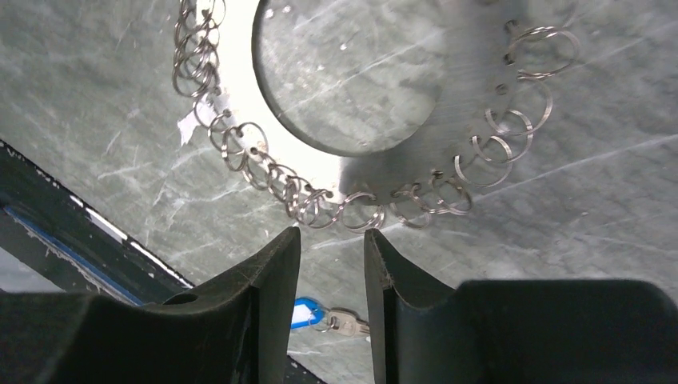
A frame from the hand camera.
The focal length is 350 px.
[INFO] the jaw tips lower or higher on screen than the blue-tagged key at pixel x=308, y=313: higher
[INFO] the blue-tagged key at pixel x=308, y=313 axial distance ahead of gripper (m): 0.005
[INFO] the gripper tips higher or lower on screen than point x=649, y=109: lower
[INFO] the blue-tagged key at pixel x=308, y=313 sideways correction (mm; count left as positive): 19
